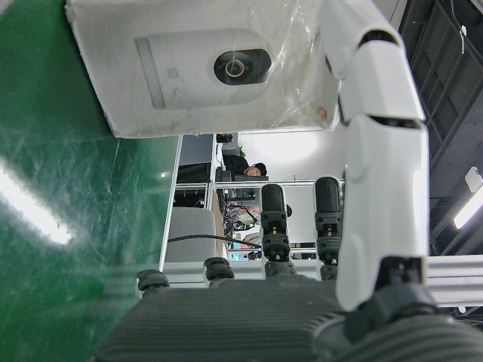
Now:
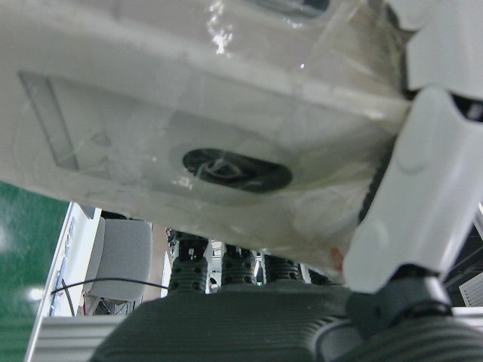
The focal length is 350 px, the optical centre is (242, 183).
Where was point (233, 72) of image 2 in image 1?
out of view
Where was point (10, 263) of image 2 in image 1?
[145, 176]
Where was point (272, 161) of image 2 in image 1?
moved
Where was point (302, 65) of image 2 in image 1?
out of view
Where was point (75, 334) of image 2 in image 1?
[186, 280]
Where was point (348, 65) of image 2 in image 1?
out of view
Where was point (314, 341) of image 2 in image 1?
moved
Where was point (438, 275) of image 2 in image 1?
on the gripper
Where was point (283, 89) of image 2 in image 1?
out of view
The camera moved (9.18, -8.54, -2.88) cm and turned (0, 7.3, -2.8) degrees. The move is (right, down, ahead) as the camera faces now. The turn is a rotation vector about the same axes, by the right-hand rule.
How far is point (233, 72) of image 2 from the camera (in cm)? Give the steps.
Match in image 1: out of view, so can't triangulate
Depth by eye ≈ 7.7 cm
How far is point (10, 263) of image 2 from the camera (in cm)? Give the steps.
Match in image 1: (145, 176)
Lens distortion: small
With the camera's turn undone = (145, 176) rotated by (0, -7.3, 2.8) degrees = (95, 170)
Disparity in y = 170 - 263 = -93 px
Pixels from centre = 170 - 183 = -13 px
Depth = (focal length · move down - pixels from centre · move ahead) / disparity = (350 · (-8.54) - (-13) · (-2.88)) / (-93) = (-2989 - 37.44) / (-93) = -3026.44 / (-93) = 32.5 cm
